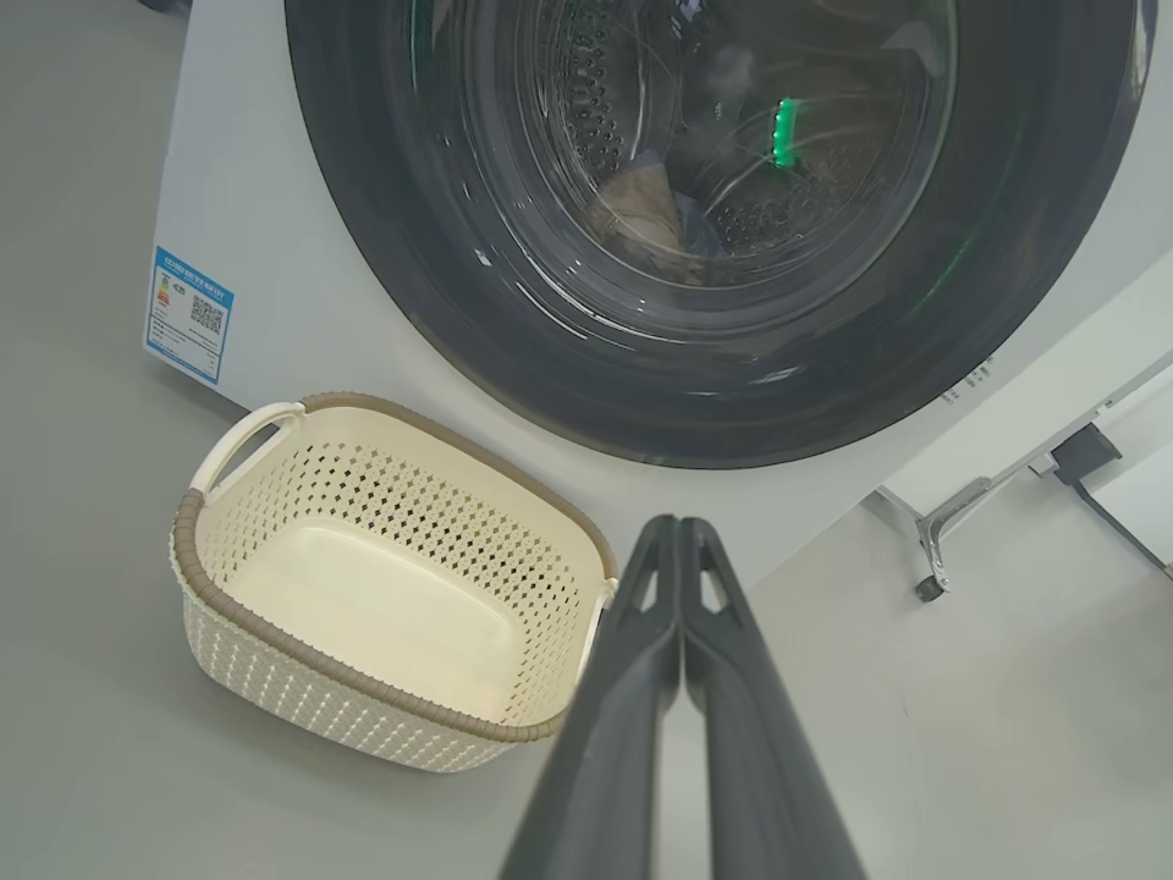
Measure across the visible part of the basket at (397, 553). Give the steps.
Real size ~ 22.5 cm
Endpoints: (316, 732), (452, 433)
Apparent size = sqrt((452 - 316)**2 + (732 - 433)**2) = 328 px
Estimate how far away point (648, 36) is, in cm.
36.2
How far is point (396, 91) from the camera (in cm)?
34.4
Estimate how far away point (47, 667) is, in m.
0.319
